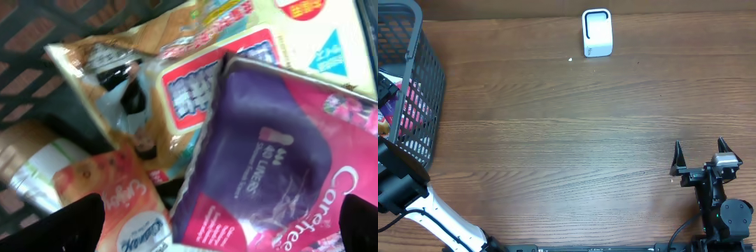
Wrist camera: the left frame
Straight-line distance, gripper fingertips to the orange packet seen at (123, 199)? 8.5 cm
